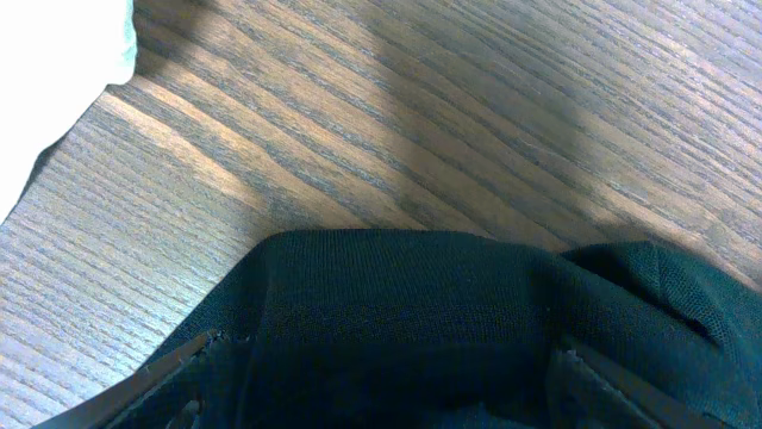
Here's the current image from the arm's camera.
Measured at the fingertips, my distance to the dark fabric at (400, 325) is 1.0 cm.
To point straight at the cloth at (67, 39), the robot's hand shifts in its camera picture up.
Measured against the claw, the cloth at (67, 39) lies left.
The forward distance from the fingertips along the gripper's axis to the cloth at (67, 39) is 4.9 cm.
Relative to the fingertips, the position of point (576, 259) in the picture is higher.
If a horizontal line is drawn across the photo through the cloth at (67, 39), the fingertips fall below it.
